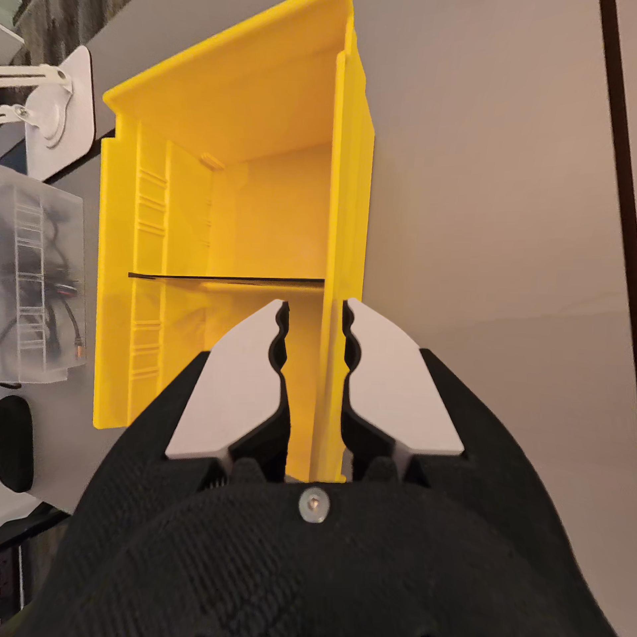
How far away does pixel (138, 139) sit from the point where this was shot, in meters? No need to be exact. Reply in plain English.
In this image, the depth of pixel (138, 139) is roughly 0.23m.

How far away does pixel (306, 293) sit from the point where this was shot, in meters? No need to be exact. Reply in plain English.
In this image, the depth of pixel (306, 293) is roughly 0.24m.

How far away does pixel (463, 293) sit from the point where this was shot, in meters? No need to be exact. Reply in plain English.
In this image, the depth of pixel (463, 293) is roughly 0.20m.

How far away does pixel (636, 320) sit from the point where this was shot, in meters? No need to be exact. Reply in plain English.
In this image, the depth of pixel (636, 320) is roughly 0.16m.

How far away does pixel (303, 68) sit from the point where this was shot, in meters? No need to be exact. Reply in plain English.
In this image, the depth of pixel (303, 68) is roughly 0.17m.

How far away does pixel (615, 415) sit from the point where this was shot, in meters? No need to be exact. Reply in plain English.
In this image, the depth of pixel (615, 415) is roughly 0.16m.

